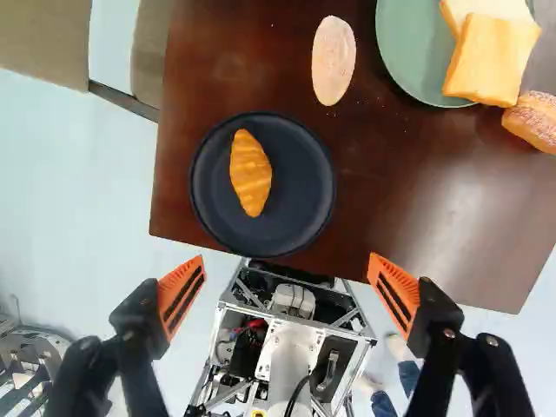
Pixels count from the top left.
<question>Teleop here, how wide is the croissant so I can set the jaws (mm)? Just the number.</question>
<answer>68</answer>
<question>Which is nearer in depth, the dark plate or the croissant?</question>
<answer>croissant</answer>
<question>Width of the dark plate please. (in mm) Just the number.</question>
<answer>254</answer>
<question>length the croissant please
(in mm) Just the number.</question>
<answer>133</answer>
